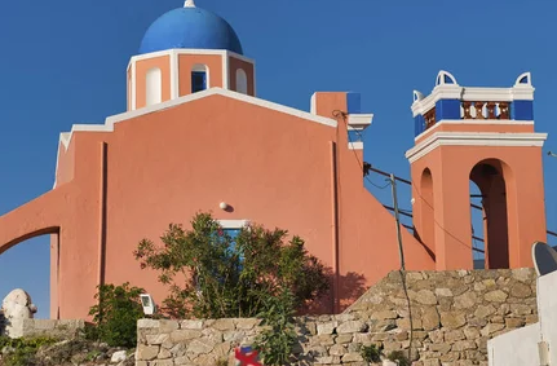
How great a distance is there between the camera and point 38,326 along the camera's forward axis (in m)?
26.0

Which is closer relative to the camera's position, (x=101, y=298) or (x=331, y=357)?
(x=331, y=357)

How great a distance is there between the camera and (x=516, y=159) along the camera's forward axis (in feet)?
90.2

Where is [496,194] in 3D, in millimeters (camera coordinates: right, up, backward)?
(4890, -261, -29817)

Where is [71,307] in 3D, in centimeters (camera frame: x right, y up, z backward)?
(-414, -249, -2683)

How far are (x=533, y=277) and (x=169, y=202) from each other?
26.0ft

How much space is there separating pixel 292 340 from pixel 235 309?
327 centimetres

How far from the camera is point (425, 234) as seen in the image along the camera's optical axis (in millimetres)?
28305

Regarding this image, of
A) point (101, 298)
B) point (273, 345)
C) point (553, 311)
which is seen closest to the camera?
point (553, 311)

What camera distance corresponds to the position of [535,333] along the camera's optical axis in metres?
18.0

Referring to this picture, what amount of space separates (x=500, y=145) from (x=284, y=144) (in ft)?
15.0

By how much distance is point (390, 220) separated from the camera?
28277 millimetres

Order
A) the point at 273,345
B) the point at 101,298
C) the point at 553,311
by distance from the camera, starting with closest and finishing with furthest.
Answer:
the point at 553,311 < the point at 273,345 < the point at 101,298

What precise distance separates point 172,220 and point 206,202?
81cm

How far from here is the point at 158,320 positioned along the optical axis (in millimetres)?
22760

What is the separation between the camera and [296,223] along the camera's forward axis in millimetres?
27940

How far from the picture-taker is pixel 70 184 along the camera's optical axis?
90.3 ft

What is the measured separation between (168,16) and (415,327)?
12.5m

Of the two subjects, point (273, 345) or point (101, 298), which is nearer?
point (273, 345)

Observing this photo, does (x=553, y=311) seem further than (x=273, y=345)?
No

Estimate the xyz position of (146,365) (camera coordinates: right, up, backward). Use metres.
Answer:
(-2.21, -3.05, -22.45)

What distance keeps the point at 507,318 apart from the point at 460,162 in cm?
484

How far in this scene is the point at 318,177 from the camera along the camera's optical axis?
93.1ft
